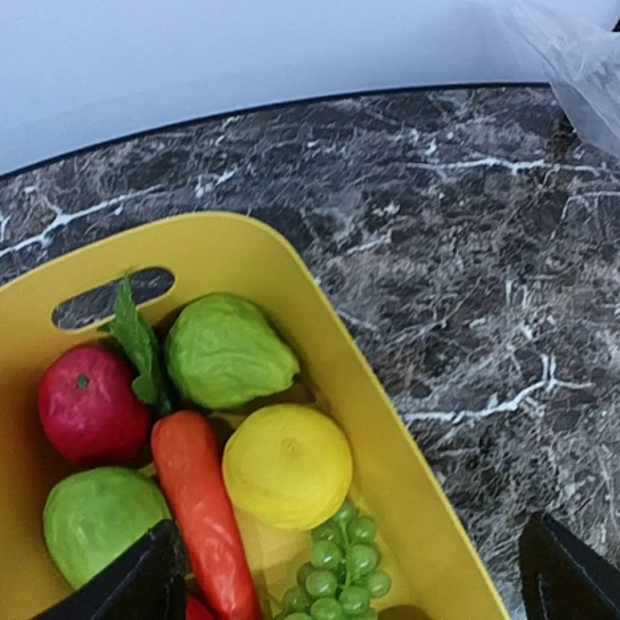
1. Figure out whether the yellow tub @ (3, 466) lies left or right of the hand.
Left.
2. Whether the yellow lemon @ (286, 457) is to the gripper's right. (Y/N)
N.
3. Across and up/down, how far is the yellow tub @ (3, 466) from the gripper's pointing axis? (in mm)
Left by 188 millimetres / down by 71 millimetres.
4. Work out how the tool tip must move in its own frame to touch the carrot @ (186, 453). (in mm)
Left by 94 millimetres / down by 91 millimetres / forward by 124 millimetres.
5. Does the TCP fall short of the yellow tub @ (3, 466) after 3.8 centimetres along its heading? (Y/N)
Y.
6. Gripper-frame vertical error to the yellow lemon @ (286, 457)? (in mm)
Down by 77 millimetres.
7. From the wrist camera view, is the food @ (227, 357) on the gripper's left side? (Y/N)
Y.
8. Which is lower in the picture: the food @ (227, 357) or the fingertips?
The fingertips.
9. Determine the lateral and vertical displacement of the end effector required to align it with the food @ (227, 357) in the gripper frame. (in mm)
Left by 70 millimetres / down by 44 millimetres.
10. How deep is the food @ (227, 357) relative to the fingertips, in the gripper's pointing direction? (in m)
Approximately 0.155 metres.
